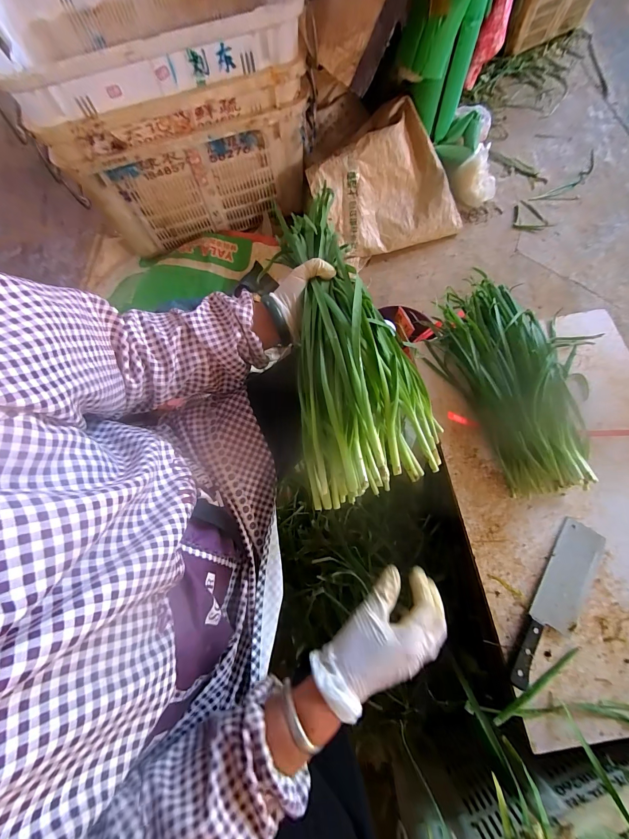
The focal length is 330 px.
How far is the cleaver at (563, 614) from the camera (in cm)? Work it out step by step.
Opposite edges: (587, 526), (523, 690)
Actual span ≈ 27.1 cm
Span in pixels = √((587 − 523)² + (690 − 526)²) = 176 px
Depth = focal length × actual span / span in pixels = 330 × 27.1 / 176 = 50.8 cm
